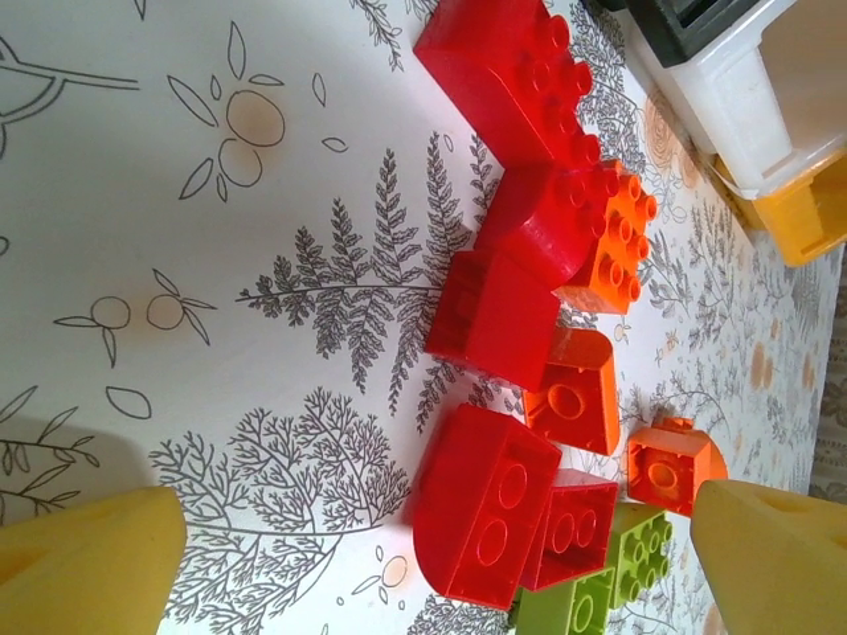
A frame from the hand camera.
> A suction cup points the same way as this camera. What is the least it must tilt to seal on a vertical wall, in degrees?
46
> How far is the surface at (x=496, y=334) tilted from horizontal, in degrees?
1
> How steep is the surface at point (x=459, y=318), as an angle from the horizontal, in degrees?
89
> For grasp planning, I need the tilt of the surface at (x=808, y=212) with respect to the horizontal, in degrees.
37
